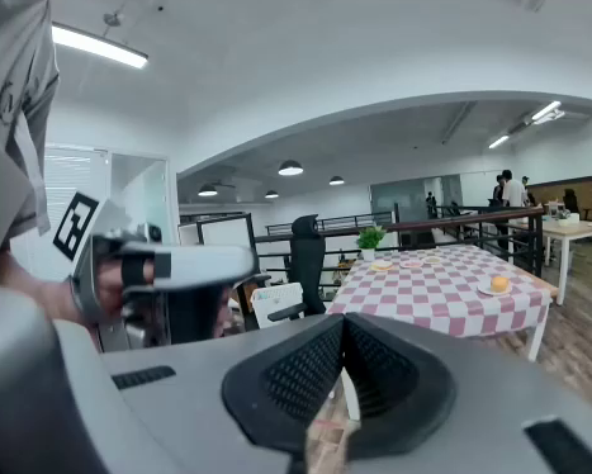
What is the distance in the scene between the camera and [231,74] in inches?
87.78

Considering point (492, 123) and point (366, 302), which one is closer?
point (366, 302)

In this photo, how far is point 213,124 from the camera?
2.494 metres

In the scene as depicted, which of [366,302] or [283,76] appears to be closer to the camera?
[366,302]

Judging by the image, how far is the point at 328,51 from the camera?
5.027 feet

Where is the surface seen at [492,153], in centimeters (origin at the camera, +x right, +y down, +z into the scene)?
(626.4, -272.2, 380.1)

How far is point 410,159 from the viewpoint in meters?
5.400

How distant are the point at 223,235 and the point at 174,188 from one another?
224.2 cm

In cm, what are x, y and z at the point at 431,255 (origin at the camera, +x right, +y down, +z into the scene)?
(98.2, 15.2, 117.4)

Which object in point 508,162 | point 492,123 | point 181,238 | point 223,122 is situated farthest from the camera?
point 508,162

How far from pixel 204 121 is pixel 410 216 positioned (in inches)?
259.12

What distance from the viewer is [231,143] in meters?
2.331

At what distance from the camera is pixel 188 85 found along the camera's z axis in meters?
2.658

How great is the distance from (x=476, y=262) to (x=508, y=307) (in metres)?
0.523

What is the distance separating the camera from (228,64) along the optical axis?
2223 millimetres

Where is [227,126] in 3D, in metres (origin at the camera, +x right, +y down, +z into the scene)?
(-0.970, -1.441, 2.350)

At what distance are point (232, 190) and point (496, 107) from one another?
25.526ft

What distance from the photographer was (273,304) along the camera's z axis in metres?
1.251

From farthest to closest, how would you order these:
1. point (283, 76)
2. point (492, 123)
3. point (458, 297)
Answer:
point (492, 123) > point (283, 76) > point (458, 297)

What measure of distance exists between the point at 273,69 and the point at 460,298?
283.6 centimetres

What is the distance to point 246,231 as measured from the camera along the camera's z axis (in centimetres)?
142.1

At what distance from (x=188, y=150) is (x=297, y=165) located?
2005 millimetres

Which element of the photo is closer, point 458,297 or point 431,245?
point 458,297
